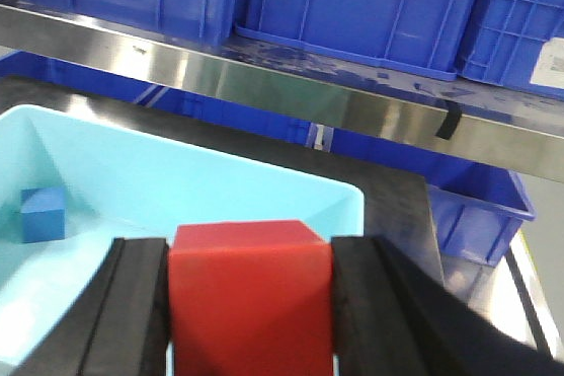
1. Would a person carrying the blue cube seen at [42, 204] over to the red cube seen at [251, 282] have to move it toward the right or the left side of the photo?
right
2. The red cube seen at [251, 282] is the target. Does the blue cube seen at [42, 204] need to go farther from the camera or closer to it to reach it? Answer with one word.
closer
